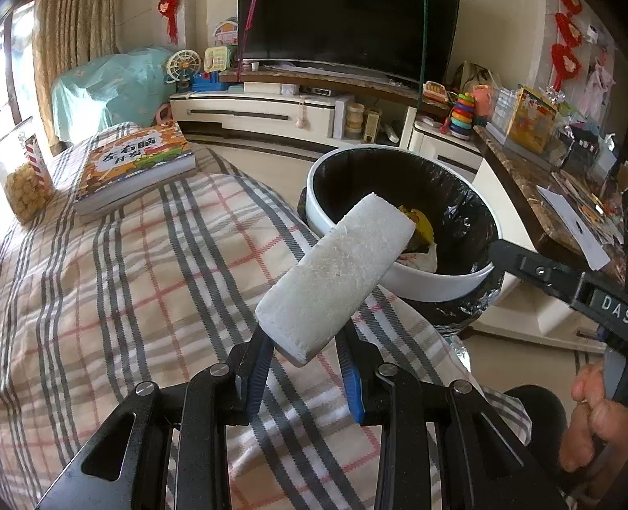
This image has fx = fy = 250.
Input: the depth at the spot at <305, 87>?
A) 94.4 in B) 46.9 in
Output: B)
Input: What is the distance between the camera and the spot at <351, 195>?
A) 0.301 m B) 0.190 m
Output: A)
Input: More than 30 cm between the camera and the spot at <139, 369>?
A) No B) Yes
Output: A)
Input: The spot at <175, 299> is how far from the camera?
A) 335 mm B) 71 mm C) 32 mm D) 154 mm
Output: D)
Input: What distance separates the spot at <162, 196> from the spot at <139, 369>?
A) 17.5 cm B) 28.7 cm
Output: A)
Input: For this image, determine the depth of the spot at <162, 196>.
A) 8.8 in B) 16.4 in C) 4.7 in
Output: A)
